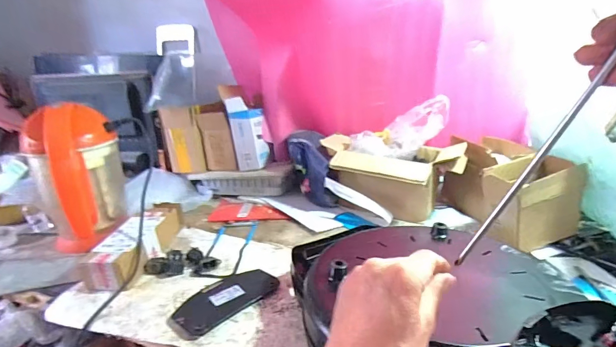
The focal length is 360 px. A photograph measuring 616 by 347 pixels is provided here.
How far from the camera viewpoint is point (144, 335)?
51.2 cm

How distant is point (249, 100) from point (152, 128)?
29.6 cm

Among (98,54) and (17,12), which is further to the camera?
(17,12)

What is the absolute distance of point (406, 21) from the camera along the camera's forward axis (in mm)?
738

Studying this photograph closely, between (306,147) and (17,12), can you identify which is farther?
(17,12)

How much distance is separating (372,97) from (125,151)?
727 millimetres

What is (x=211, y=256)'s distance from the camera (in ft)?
2.243

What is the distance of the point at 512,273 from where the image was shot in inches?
17.73

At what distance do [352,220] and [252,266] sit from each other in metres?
0.241

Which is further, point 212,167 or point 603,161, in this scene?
point 212,167

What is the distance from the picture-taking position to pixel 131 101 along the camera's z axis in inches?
40.31

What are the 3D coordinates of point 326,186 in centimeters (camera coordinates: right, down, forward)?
(4.1, 2.9, 79.2)

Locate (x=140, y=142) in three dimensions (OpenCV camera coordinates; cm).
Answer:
(-50.2, -9.3, 108.4)

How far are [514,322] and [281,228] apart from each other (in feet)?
1.655

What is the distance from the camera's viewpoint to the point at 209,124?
96.9 centimetres

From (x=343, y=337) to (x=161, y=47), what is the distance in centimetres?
113.4

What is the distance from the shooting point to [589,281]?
0.560 meters

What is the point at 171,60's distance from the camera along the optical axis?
89.3 centimetres

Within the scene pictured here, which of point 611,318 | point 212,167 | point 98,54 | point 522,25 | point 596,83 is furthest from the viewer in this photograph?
point 98,54

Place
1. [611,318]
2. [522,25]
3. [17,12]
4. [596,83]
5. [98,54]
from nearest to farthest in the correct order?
[596,83] → [611,318] → [522,25] → [98,54] → [17,12]

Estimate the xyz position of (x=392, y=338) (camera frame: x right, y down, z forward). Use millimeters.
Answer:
(61, 119, 260)

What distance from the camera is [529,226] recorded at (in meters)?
0.634

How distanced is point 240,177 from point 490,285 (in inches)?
26.73
